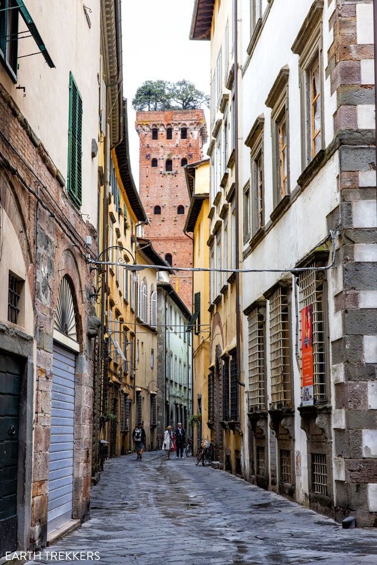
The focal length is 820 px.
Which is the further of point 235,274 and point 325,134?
point 235,274

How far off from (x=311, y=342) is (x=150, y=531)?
140 inches

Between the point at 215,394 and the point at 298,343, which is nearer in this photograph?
the point at 298,343

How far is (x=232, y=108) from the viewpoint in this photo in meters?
22.6

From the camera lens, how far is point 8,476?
7.20m

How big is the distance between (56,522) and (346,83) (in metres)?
6.39

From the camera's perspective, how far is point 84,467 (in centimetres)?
1095

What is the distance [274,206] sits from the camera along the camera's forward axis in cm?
1523

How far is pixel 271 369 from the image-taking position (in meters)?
15.3

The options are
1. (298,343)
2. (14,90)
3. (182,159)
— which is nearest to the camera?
(14,90)

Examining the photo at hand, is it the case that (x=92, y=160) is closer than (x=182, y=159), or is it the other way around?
(x=92, y=160)

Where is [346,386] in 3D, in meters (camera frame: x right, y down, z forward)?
(1.90, 1.25, 9.89)

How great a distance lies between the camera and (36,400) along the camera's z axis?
7.99 m

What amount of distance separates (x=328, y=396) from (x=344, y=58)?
14.4 ft

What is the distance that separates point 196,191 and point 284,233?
18.8m

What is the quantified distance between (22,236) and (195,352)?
95.4 feet

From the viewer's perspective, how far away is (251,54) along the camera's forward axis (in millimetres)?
18641

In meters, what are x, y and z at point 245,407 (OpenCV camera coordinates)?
(1.30, 2.85, 18.67)

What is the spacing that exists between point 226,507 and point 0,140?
8.10 meters

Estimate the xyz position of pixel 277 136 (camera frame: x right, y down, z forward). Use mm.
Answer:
(1657, -2711, 15242)

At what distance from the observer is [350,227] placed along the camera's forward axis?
1015 cm

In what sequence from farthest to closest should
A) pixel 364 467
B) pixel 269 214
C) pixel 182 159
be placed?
1. pixel 182 159
2. pixel 269 214
3. pixel 364 467

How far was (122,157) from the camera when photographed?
102ft
